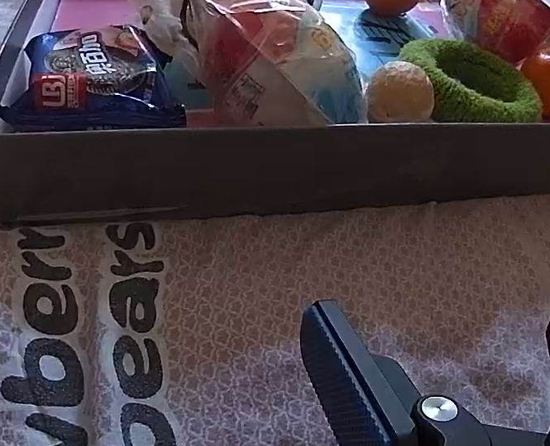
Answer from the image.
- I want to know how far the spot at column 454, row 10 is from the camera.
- about 10.2 in
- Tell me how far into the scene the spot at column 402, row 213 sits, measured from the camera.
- about 7.3 in
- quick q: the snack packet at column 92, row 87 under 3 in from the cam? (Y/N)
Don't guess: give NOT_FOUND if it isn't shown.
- N
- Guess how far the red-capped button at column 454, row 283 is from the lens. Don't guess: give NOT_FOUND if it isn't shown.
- NOT_FOUND
